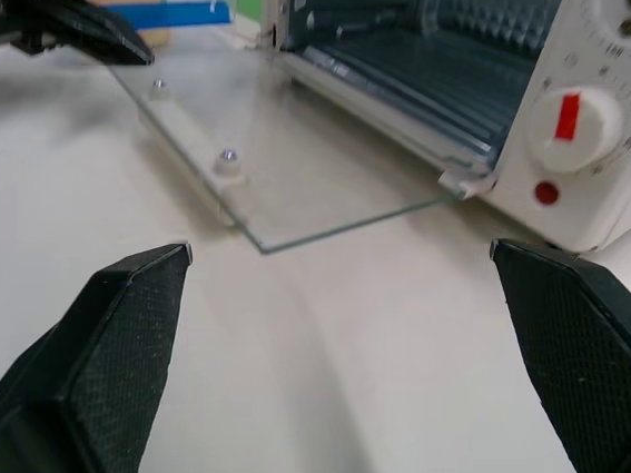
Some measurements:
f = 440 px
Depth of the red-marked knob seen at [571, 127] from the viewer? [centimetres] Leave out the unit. 20.3
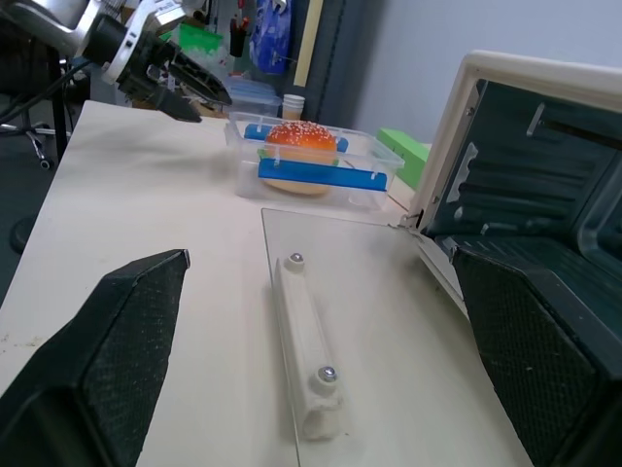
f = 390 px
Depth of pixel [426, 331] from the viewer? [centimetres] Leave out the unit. 28.0
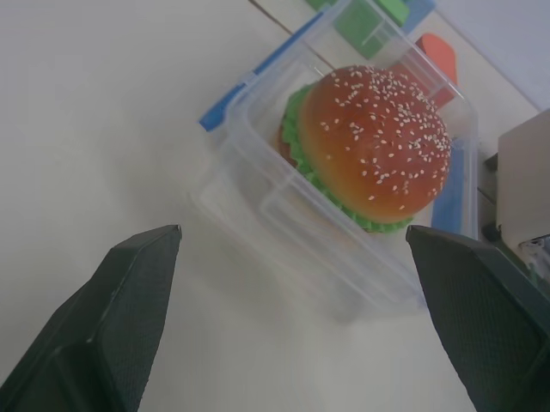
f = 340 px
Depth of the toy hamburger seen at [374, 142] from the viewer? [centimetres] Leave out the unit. 17.3
